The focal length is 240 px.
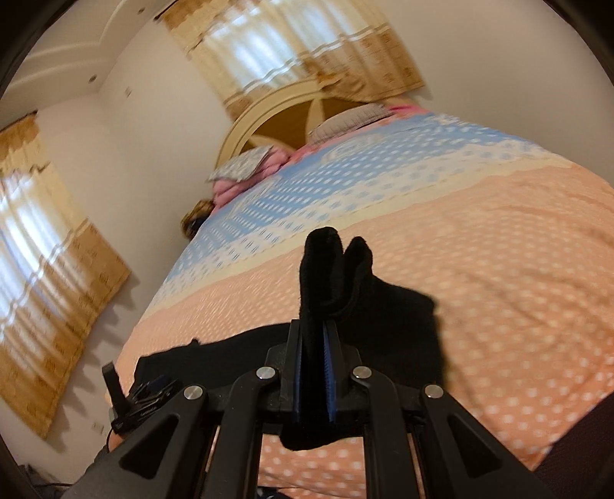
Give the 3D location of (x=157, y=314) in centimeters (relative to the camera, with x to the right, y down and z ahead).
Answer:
(-56.6, 18.2, 72.4)

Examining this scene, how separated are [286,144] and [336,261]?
1830mm

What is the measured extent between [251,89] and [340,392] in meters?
2.040

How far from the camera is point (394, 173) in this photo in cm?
56.5

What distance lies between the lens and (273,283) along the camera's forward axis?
0.454m

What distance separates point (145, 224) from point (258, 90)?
1504 mm

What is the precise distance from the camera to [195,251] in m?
1.023

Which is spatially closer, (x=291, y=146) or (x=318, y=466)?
(x=318, y=466)

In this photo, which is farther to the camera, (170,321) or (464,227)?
(170,321)

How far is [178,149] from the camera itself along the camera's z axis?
1.738 metres

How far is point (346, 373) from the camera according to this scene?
7.7 centimetres

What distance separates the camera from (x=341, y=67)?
50.27 inches

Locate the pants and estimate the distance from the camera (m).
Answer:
(334, 268), 0.134 m

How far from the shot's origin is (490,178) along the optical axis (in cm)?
33.9

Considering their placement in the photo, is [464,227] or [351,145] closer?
[464,227]

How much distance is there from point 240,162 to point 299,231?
113.0 centimetres

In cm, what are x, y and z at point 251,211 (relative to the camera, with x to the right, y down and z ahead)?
(-25.1, -22.9, 97.0)

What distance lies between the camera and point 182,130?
5.364ft
